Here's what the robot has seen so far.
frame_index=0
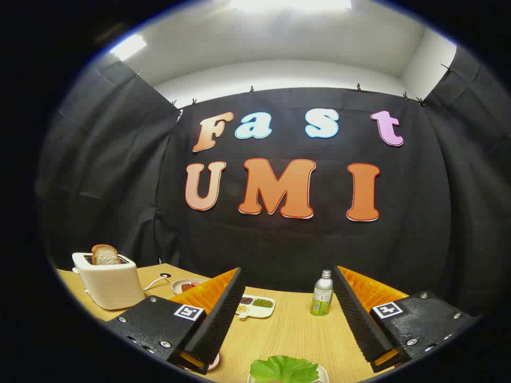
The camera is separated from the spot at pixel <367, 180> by 69.4 centimetres.
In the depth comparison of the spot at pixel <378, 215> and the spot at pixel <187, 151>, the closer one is the spot at pixel <378, 215>.
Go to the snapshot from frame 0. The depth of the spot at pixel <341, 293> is 9.3 centimetres.
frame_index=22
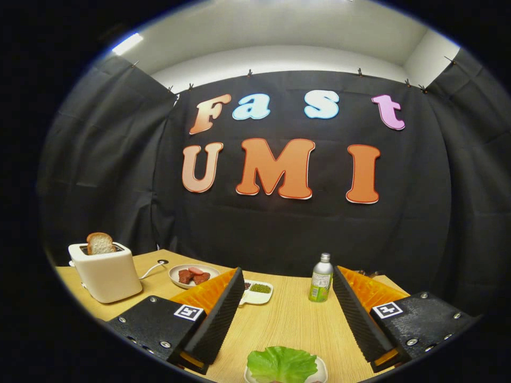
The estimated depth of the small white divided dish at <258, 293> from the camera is 46.2 centimetres.
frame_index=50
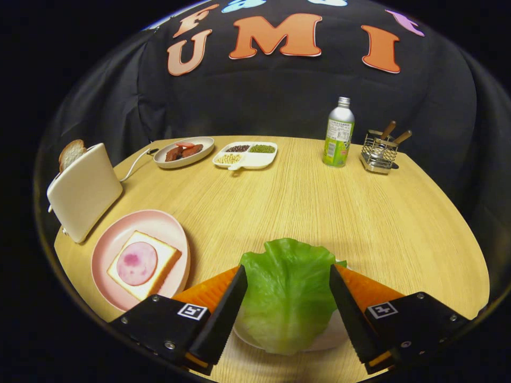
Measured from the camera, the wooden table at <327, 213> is 26.5 centimetres away.
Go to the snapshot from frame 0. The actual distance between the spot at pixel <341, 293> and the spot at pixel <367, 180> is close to 76.9 centimetres.
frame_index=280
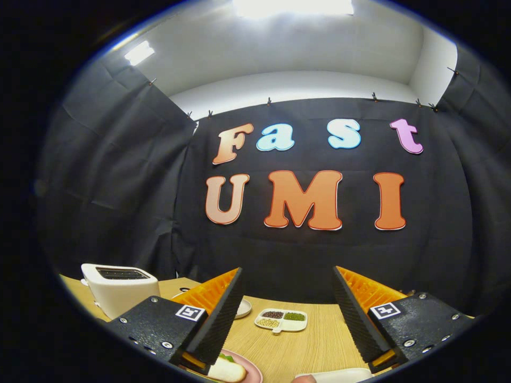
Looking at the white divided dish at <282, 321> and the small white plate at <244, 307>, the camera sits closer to the white divided dish.
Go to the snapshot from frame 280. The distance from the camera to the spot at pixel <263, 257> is 79.2 centimetres.
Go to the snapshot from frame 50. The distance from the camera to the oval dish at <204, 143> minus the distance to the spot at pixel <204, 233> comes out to 30.9 centimetres.
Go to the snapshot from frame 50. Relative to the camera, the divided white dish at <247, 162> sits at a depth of 41.7 centimetres.
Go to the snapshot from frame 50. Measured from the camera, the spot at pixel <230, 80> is 59.1 centimetres away.
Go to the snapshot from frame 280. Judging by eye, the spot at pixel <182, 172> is 125.5 centimetres from the camera.
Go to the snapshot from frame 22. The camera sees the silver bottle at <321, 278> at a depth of 39.6 centimetres.
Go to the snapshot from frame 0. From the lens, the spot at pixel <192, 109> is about 129.7 centimetres away.
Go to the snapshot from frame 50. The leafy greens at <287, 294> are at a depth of 13.0 centimetres.
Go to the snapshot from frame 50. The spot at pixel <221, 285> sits 10.7 centimetres from the camera.
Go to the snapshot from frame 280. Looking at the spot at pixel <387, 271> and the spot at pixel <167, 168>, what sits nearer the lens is the spot at pixel <387, 271>.
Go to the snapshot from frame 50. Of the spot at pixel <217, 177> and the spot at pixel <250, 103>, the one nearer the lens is the spot at pixel <217, 177>.
